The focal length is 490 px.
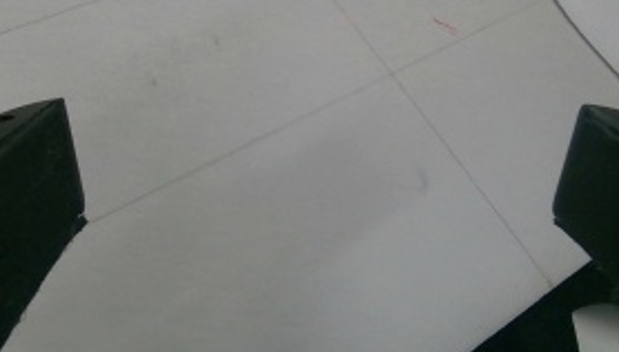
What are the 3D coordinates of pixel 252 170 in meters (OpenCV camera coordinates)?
(-0.022, -0.002, 0.186)

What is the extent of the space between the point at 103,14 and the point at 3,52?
0.043 m

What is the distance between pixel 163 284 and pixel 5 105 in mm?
93

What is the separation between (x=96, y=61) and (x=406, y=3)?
0.144m

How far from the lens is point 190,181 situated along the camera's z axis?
0.180 m

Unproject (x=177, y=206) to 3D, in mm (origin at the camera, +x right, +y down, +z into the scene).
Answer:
(-49, 11, 176)

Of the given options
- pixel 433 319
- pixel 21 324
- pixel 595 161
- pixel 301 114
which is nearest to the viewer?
pixel 595 161

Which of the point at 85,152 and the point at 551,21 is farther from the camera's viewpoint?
the point at 551,21

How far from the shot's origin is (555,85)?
0.745ft

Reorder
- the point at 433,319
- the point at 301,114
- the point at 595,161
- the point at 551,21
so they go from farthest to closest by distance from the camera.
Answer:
the point at 551,21 > the point at 301,114 > the point at 433,319 > the point at 595,161

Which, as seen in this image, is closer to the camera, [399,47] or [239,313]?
[239,313]

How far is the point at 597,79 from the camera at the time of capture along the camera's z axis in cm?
23.3

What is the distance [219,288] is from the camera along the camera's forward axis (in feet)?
0.549

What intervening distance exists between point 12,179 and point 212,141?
0.120 m

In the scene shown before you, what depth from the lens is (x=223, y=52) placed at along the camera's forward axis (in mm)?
204

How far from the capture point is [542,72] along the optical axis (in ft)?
0.751

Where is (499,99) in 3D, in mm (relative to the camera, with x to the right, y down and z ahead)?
(85, -34, 219)

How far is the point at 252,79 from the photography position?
0.202 m

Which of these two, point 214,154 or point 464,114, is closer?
point 214,154

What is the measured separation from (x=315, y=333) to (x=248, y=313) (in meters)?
0.024

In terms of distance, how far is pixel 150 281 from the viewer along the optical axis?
0.164 m

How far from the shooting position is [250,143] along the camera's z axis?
190mm
